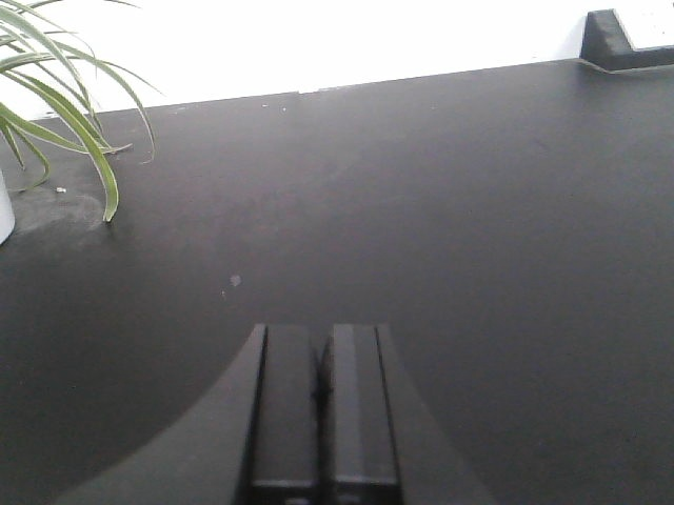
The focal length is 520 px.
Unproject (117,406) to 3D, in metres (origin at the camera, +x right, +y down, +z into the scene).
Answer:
(-0.116, 0.100, 0.294)

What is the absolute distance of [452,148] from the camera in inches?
21.80

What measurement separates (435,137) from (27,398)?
1.503ft

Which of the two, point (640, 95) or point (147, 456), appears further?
point (640, 95)

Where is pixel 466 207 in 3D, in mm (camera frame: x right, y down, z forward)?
(121, -18, 446)

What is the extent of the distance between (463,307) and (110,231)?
32.4 centimetres

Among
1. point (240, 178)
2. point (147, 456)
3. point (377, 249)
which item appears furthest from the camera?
point (240, 178)

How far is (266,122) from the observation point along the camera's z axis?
695 mm

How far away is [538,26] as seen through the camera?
0.761 metres

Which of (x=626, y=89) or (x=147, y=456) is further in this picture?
(x=626, y=89)

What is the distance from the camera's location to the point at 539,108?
24.62 inches

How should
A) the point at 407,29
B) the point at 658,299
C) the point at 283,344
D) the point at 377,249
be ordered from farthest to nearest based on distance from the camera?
the point at 407,29
the point at 377,249
the point at 658,299
the point at 283,344

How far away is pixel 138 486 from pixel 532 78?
77.5cm

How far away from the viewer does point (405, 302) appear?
1.137 ft

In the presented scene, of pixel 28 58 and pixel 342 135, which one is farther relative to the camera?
pixel 342 135

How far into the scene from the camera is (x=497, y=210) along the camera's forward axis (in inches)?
17.11

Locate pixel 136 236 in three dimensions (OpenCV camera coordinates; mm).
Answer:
(-169, 6, 469)

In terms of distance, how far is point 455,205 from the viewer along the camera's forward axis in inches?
17.71

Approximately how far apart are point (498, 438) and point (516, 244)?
17.7 cm

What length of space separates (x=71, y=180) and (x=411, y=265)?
1.380ft

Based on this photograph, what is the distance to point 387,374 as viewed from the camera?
97 mm

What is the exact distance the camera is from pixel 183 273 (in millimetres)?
409

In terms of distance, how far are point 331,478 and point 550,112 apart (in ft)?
2.048
